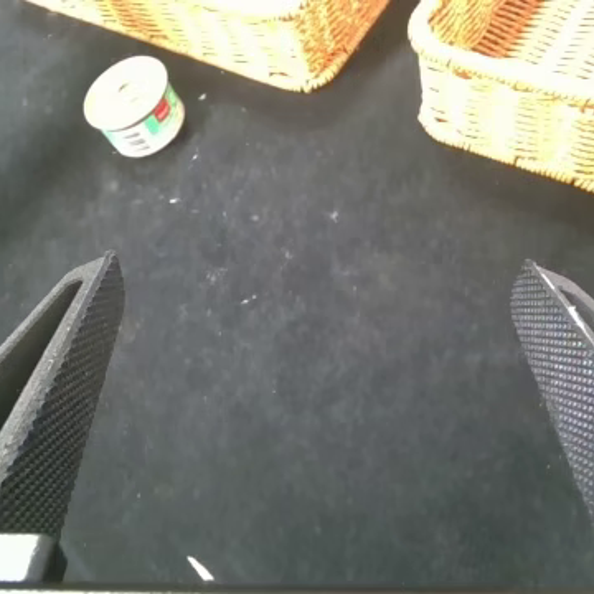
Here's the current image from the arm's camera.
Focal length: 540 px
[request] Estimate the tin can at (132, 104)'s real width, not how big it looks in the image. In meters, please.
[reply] Close to 0.062 m.
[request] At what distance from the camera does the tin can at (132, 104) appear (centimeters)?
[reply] Somewhere near 37.8 cm.
